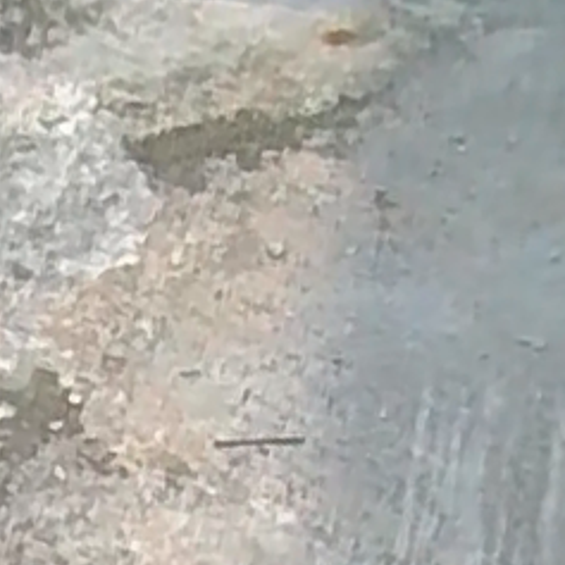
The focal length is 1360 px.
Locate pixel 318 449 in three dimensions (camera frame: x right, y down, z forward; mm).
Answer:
(19, 89, 736)

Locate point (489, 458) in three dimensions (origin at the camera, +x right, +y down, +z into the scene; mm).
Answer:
(109, 93, 741)

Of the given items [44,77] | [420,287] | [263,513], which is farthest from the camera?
[44,77]

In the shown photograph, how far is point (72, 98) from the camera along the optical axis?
93.5 centimetres

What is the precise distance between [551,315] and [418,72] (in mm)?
247

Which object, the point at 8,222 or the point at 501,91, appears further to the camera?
the point at 501,91

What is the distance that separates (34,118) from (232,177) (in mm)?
147

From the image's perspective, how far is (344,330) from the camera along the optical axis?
2.623 feet

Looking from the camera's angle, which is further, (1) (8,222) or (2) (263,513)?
(1) (8,222)

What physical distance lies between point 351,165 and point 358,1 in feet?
0.649

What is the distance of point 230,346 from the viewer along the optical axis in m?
0.795

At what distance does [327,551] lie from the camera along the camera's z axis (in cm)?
68.9

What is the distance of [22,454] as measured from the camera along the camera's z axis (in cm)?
72.8

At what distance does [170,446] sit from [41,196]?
21.6cm

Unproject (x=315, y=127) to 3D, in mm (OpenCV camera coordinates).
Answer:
(23, -105, 922)

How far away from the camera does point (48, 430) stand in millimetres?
739

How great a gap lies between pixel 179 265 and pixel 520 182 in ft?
0.751

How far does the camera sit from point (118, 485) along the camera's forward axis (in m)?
0.712

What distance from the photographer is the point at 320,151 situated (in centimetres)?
90.0

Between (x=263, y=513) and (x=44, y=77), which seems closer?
(x=263, y=513)

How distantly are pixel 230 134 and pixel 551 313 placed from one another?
246 mm

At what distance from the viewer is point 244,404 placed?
2.483ft

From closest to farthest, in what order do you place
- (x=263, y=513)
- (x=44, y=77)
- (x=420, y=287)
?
(x=263, y=513)
(x=420, y=287)
(x=44, y=77)
